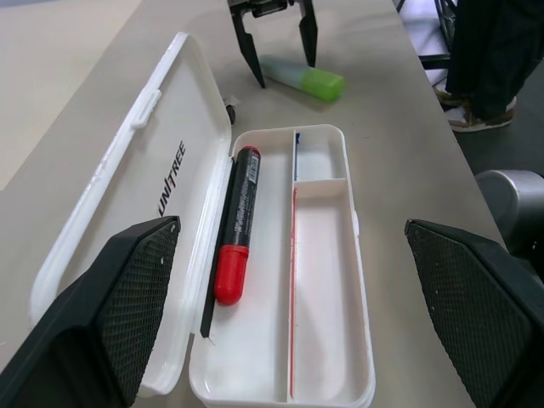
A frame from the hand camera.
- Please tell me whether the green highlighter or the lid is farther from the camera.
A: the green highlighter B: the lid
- A: the green highlighter
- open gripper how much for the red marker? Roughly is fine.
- 15 mm
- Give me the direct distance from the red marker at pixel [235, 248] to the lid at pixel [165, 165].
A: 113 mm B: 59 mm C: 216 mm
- B: 59 mm
